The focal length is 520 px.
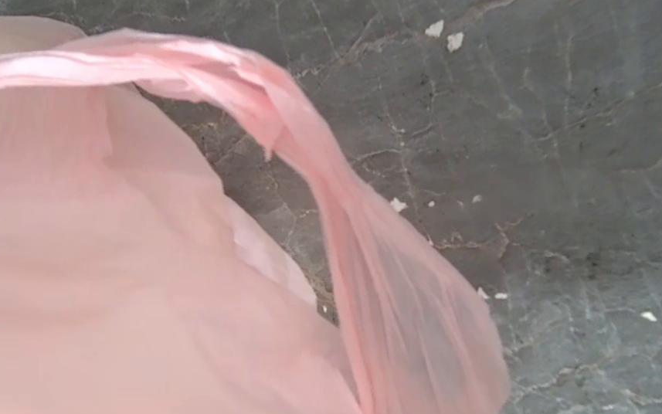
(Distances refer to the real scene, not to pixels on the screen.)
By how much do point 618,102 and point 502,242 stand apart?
0.169 ft

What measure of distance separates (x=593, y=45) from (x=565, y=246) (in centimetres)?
5.7

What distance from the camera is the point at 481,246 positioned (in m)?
0.157

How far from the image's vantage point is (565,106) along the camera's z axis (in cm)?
15.1

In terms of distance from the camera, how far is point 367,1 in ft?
0.565

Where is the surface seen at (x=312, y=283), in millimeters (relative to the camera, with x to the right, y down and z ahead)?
(-6, 24, 174)

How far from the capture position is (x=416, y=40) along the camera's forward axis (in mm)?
166

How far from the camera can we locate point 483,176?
0.158 meters

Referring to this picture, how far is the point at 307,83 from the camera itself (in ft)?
0.583

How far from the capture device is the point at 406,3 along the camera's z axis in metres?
0.168

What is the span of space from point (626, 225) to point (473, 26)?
0.240ft

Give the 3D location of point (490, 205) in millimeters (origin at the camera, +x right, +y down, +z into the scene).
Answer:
(50, 0, 157)

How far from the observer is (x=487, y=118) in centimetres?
15.8

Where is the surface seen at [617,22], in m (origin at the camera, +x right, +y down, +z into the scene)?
(0.085, -0.051, 0.147)

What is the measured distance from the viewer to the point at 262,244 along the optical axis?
17.8cm
